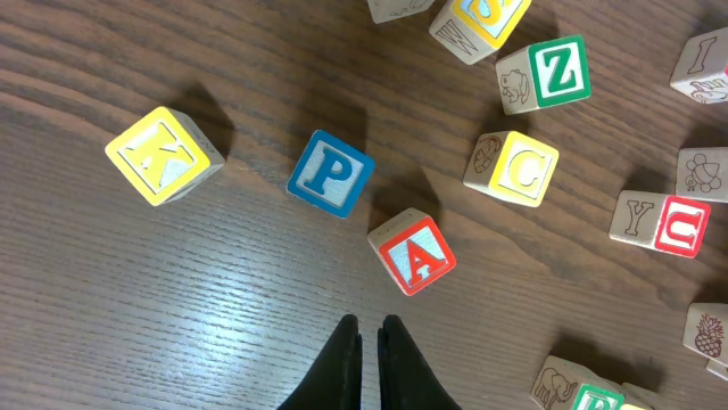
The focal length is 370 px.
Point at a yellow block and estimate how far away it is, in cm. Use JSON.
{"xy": [529, 158], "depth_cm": 17.6}
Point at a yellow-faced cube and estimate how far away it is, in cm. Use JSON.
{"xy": [163, 154], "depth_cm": 14.9}
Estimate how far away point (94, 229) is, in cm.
17.6
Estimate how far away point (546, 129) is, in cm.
20.9
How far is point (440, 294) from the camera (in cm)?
21.0
